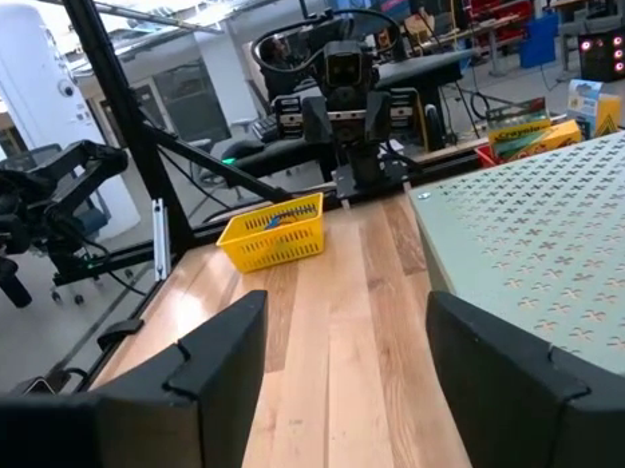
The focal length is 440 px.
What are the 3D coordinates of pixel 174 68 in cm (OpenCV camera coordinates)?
(-128.5, -153.8, 401.7)

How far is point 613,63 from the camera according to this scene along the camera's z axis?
4318 mm

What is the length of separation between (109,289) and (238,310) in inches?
141.65

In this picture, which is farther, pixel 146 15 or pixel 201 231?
pixel 146 15

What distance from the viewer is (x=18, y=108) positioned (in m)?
3.532

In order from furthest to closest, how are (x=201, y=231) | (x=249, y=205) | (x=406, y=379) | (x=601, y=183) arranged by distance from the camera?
1. (x=249, y=205)
2. (x=201, y=231)
3. (x=406, y=379)
4. (x=601, y=183)

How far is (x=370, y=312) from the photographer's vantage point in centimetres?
44.4

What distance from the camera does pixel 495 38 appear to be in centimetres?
520.1

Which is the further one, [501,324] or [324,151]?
[324,151]

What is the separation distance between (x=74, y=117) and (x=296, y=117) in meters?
3.848

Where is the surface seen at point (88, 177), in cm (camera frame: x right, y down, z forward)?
(-45.2, -11.5, 86.8)

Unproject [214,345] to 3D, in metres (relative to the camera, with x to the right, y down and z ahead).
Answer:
(-0.017, 0.019, 0.075)

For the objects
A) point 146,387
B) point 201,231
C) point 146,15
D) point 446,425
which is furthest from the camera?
point 146,15

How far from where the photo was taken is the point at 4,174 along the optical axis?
75.4 centimetres

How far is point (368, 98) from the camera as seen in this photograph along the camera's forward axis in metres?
0.544

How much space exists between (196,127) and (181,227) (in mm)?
3090

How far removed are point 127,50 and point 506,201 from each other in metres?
4.435

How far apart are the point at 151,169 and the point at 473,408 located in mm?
752

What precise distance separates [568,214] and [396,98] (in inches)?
14.81

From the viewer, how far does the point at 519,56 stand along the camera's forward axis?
5343mm

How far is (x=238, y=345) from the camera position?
0.078 metres

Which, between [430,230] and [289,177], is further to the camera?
[289,177]

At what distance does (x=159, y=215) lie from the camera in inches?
29.82
